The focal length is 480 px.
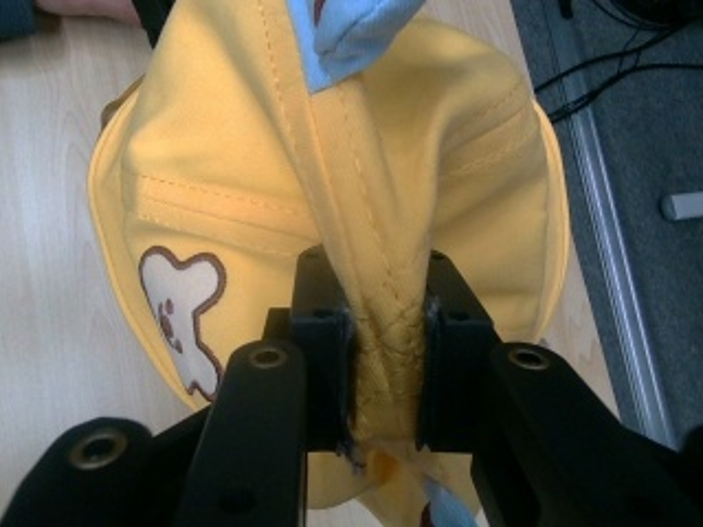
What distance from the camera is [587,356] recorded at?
0.512 metres

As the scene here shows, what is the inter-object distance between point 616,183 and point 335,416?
149.2 cm

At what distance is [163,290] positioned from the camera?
5.31 inches

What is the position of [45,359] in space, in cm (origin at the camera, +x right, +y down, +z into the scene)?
(-24.7, 7.7, 36.8)

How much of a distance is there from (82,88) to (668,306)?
58.04 inches

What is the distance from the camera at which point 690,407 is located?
1.319m

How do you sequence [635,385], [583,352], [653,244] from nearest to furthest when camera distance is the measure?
[583,352] < [635,385] < [653,244]

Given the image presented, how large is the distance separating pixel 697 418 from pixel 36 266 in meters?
1.564

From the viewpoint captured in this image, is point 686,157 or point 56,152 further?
point 686,157

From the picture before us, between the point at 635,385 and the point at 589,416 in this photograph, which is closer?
the point at 589,416

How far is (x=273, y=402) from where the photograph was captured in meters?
0.063

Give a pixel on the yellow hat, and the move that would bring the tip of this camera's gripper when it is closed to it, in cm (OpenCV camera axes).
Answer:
(242, 165), offset (-3.0, -3.1, 0.7)

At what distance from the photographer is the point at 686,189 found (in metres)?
1.429

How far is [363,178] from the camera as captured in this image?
83 mm

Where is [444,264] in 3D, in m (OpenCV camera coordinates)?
(0.021, 0.000, 0.109)

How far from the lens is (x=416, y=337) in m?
0.088

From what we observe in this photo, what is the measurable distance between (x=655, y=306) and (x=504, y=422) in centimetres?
150.1

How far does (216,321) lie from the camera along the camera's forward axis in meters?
0.127
